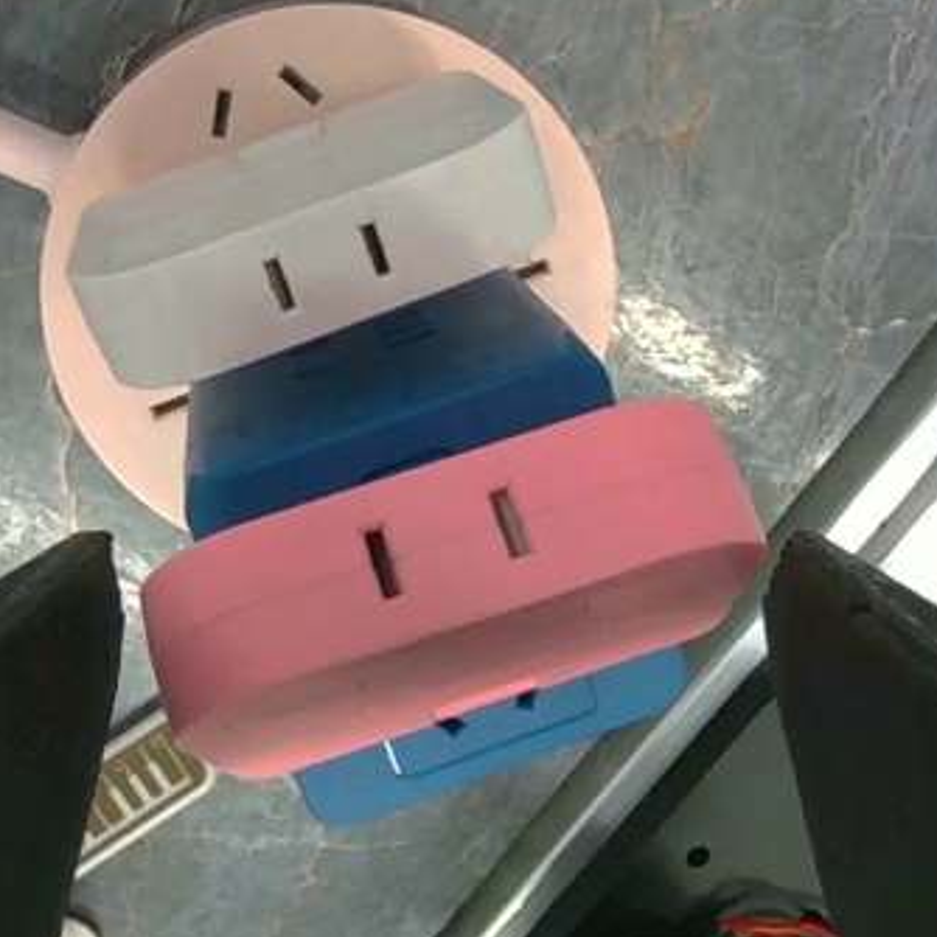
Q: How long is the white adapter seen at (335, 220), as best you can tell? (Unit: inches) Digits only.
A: 2.4
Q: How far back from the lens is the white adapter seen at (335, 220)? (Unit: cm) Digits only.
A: 15.2
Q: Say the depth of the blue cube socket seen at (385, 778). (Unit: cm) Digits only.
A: 16.9
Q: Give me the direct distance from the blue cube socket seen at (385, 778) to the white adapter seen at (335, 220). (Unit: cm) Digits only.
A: 7.7
